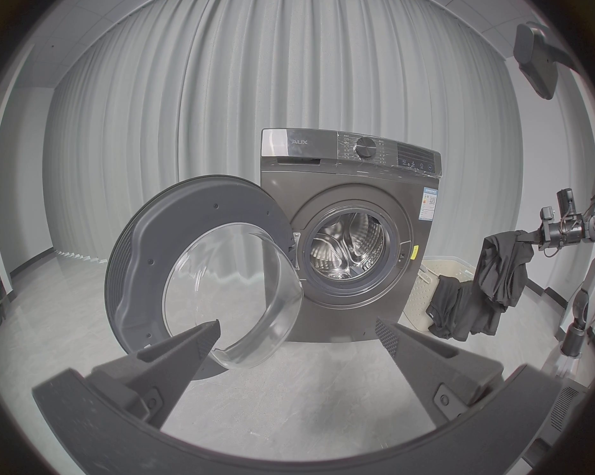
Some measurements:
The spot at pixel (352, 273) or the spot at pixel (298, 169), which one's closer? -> spot at pixel (298, 169)
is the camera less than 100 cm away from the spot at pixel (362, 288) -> yes
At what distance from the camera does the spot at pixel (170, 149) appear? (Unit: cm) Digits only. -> 81.8
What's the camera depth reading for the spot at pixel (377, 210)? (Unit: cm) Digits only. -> 49.6
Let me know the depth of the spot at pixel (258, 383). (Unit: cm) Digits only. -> 49.2
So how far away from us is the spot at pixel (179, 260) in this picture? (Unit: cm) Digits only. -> 21.5
